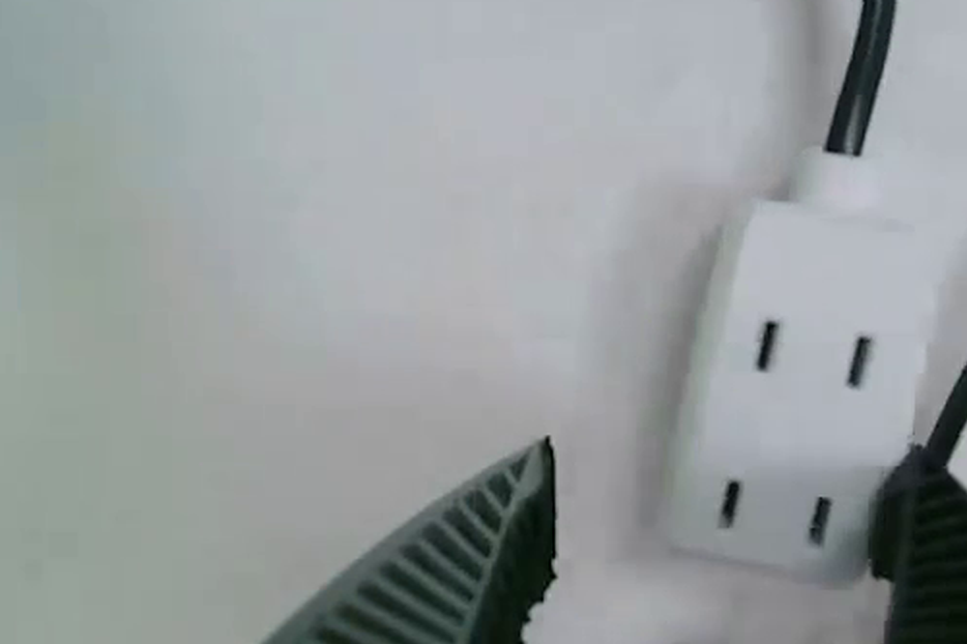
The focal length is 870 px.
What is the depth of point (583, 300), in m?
0.142
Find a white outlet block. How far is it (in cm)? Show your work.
Position in the image: (809, 399)
Edge pixels: (761, 565), (844, 217)
Size in the image = √((844 − 761)² + (565 − 217)²) = 358 px
True size ≈ 5.3 cm
Depth = focal length × true size ÷ size in the image = 870 × 5.3 ÷ 358 = 12.9 cm
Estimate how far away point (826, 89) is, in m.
0.133
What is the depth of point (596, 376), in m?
0.143
